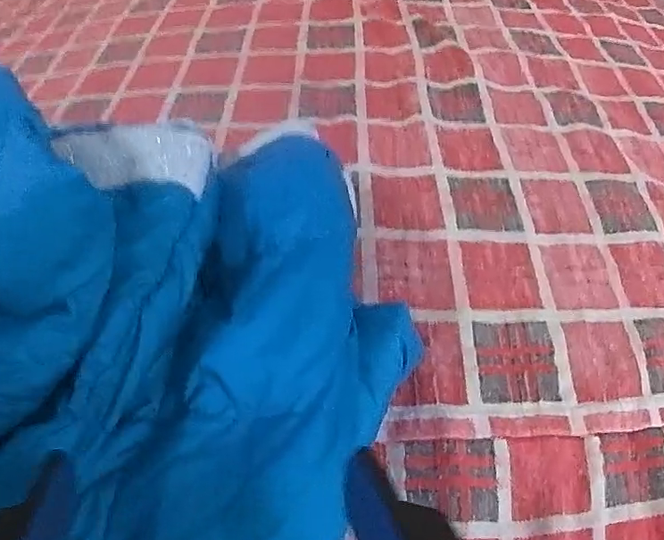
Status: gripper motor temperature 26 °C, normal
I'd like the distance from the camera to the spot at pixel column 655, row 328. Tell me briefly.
About 0.267 metres from the camera.
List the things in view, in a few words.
Crumpled blue fabric, checked cloth, dark gripper tips
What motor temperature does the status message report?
26 °C
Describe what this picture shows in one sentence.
A crumpled piece of blue fabric, possibly a garment, with a pale lining or edge lies on a red, grey and white checked cloth, with two dark gripper tips at the bottom of the view.
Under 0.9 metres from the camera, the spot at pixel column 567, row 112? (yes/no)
yes
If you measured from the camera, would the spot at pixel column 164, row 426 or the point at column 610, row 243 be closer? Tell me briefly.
That would be the spot at pixel column 164, row 426.
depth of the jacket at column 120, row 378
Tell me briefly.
That's 0.167 metres.
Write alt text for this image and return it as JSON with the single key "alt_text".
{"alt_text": "Crumpled blue fabric on a red, grey and white checked cloth, seen from above a gripper"}
